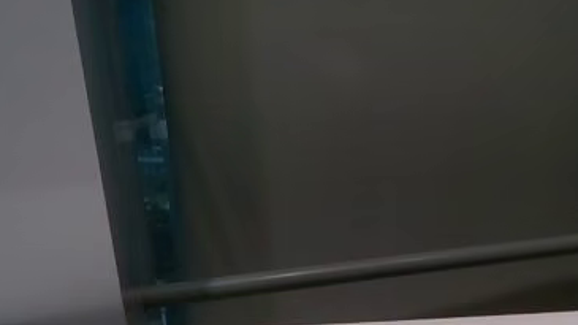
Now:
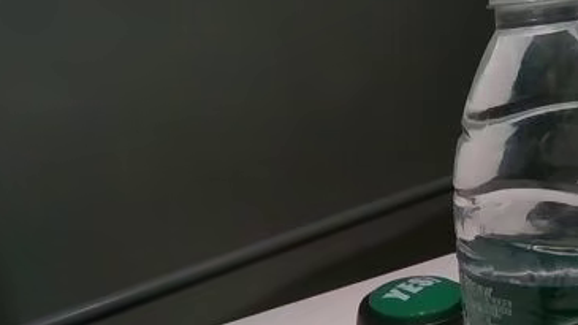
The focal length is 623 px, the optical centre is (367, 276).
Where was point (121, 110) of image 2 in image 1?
[407, 87]
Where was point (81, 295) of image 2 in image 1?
[328, 255]
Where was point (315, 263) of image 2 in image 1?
[551, 278]
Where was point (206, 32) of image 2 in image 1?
[505, 23]
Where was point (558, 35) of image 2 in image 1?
out of view
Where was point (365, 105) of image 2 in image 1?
out of view
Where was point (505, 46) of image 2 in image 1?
out of view
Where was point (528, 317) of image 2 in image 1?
out of view
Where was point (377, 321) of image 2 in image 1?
out of view
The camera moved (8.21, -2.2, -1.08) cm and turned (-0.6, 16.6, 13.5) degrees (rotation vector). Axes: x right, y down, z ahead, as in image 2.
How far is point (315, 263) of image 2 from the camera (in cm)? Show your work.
In image 1: (551, 278)
Lens distortion: small
Without the rotation = (551, 278) rotated by (0.6, -16.6, -13.5) degrees = (362, 251)
Disparity in x = 362 - 315 = 47 px
Pixels from centre = 362 - 367 = -5 px
Depth = (focal length * move right - pixels from centre * move ahead) / disparity = (623 * 8.21 - (-5) * (-1.08)) / 47 = (5114.83 - 5.4) / 47 = 5109.43 / 47 = 108.7 cm
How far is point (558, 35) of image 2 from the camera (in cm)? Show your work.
In image 1: out of view, so can't triangulate
Depth ≈ 19.4 cm
